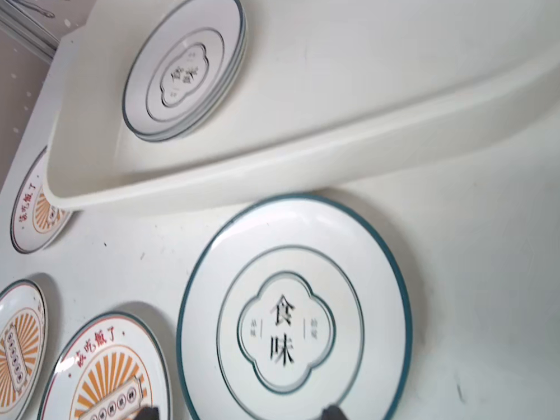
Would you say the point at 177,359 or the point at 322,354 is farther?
the point at 177,359

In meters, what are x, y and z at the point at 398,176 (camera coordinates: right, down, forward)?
(0.082, -0.023, 0.280)

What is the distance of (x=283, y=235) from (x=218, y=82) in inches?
6.27

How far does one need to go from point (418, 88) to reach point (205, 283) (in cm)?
22.1

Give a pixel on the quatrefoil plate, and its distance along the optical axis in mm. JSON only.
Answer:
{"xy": [294, 338], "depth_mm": 273}

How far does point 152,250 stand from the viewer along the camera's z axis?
0.38m

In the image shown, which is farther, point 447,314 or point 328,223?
point 328,223

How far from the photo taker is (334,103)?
0.33 metres

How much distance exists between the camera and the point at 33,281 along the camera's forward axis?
1.545 feet

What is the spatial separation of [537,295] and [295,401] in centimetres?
15.3

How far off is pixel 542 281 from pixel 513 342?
3.5cm

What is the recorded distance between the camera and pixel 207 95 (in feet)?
1.19

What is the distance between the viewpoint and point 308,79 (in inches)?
13.70

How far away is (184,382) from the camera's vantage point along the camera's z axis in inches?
11.28

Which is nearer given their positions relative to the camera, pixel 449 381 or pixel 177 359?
pixel 449 381

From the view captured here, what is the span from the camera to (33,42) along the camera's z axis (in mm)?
728

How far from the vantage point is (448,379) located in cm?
22.5

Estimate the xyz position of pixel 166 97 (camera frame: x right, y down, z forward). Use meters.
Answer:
(-0.133, -0.121, 0.421)
